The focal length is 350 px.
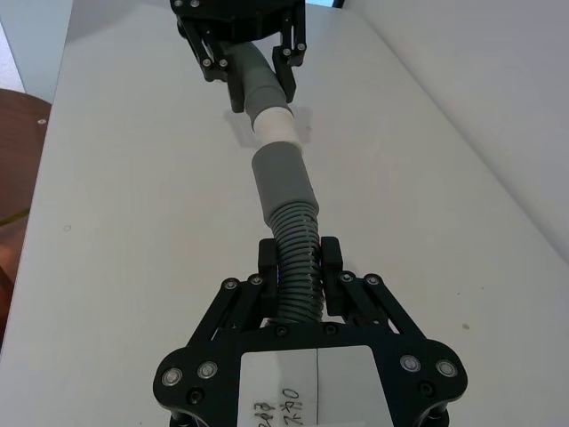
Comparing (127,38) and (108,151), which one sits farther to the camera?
(127,38)

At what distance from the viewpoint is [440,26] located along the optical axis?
57.0 cm

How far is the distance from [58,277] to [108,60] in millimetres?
334

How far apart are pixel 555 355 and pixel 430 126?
0.328 meters

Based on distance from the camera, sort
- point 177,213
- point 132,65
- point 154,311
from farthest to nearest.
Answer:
point 132,65, point 177,213, point 154,311

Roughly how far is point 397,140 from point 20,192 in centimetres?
82.5

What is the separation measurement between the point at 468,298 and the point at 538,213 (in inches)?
7.82

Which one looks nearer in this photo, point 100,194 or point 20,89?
point 100,194

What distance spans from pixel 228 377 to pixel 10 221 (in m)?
0.877

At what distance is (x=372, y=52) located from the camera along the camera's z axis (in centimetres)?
64.6

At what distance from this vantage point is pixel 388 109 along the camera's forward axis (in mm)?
519

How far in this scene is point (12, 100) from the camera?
983mm

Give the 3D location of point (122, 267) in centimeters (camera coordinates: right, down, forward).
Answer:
(-13.2, 4.3, 27.9)

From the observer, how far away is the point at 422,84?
0.627 meters

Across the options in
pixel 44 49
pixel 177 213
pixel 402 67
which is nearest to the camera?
pixel 177 213

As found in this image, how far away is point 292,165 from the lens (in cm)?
18.4

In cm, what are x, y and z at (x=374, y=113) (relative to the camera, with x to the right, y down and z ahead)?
(12.9, -14.5, 50.7)

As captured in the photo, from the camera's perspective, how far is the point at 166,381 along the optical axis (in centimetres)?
10.7

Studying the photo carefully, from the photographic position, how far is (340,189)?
15.18 inches

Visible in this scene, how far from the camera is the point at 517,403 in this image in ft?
0.853

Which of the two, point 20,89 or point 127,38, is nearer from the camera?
point 127,38

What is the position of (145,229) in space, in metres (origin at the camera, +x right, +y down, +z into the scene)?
(-0.124, 0.014, 0.306)

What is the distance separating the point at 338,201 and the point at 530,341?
0.689 ft
